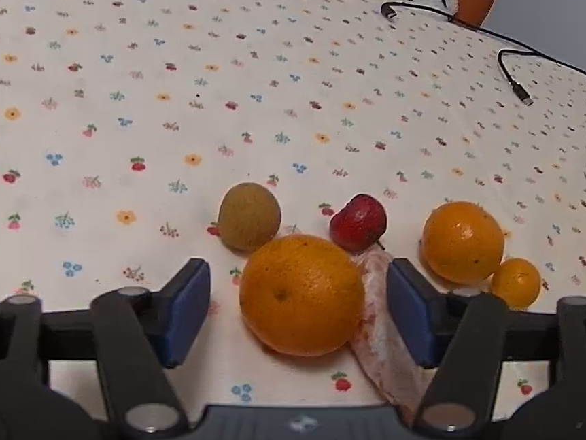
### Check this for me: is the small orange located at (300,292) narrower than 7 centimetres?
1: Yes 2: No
1: Yes

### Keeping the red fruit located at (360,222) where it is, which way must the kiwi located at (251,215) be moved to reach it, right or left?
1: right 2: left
1: right

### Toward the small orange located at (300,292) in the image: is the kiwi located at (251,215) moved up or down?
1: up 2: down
2: down

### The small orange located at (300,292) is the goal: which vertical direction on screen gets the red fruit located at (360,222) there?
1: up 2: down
2: down

